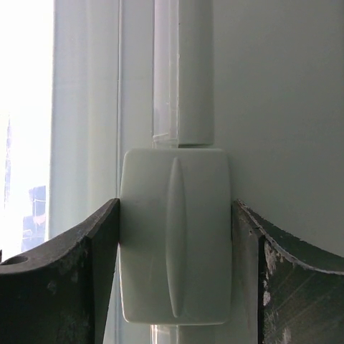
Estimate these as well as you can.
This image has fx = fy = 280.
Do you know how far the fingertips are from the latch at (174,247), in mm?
Roughly 22 mm.
